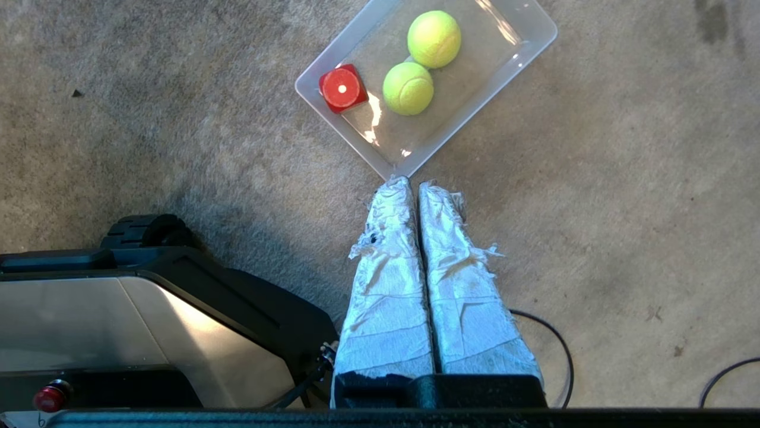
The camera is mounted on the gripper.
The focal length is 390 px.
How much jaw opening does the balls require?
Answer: 6.1 cm
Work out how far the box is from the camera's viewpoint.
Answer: 48.0 cm
